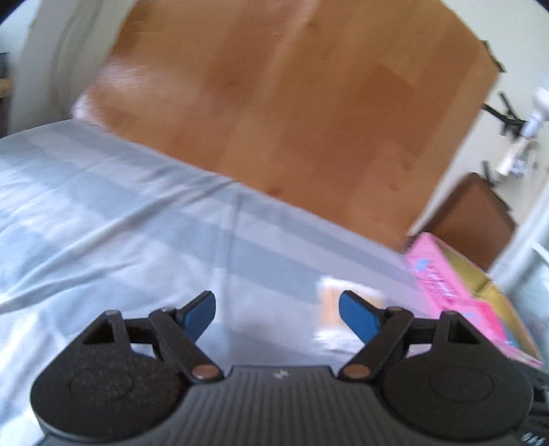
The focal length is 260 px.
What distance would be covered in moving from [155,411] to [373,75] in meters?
0.501

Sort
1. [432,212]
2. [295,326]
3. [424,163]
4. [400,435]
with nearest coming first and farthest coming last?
[400,435]
[295,326]
[424,163]
[432,212]

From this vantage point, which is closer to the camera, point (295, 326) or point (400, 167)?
point (295, 326)

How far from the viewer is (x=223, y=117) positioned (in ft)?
1.346

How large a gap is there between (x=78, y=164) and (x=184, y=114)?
0.736 feet

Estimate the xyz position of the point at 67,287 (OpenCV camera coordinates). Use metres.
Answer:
(-0.142, 0.035, 0.123)

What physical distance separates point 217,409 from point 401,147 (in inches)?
20.46

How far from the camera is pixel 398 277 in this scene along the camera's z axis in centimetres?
38.9

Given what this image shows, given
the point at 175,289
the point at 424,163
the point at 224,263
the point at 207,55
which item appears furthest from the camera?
the point at 424,163

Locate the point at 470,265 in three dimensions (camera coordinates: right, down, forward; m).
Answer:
(0.456, 0.072, 0.492)

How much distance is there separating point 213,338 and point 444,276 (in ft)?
1.186

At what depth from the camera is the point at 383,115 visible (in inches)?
16.29

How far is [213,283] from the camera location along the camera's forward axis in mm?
198

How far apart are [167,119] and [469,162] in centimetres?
63.9

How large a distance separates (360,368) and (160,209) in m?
0.237

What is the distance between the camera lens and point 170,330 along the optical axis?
0.249 feet

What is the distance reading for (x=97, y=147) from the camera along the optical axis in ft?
0.890

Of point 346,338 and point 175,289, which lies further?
point 346,338

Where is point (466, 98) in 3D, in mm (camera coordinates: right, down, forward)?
(388, -287, 374)

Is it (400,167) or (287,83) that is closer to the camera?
(287,83)

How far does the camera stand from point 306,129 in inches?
16.99

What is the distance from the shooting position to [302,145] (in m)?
0.445

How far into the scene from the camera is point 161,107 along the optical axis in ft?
1.250
